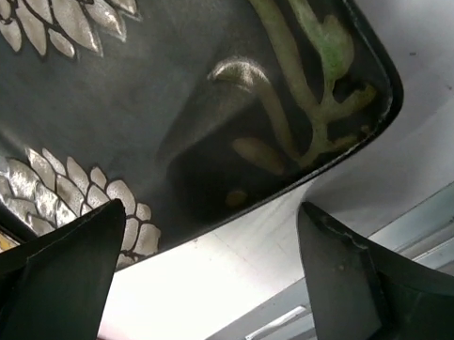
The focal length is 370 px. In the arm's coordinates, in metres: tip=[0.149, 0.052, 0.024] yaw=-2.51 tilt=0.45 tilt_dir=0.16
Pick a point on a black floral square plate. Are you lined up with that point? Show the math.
Black floral square plate: pixel (181, 79)
Going straight down, the gripper lands at: (211, 210)
Error right in the image ≈ -0.011 m
Error up in the image ≈ 0.054 m
Image right, in the arm's axes = (cos(yaw), sin(yaw)) = (cos(-2.51), sin(-2.51)) = (-0.807, -0.590)
Image up, in the arm's axes = (-sin(yaw), cos(yaw)) = (0.590, -0.807)
Move = error right · image right + error up · image up = -0.011 · (-0.807, -0.590) + 0.054 · (0.590, -0.807) = (0.041, -0.037) m
Goal = tip + move = (0.149, 0.052) + (0.041, -0.037) = (0.190, 0.015) m
Distance to move = √(0.041² + (-0.037)²) = 0.055 m
Lined up (within 0.02 m)? 0.055 ≥ 0.02, so no
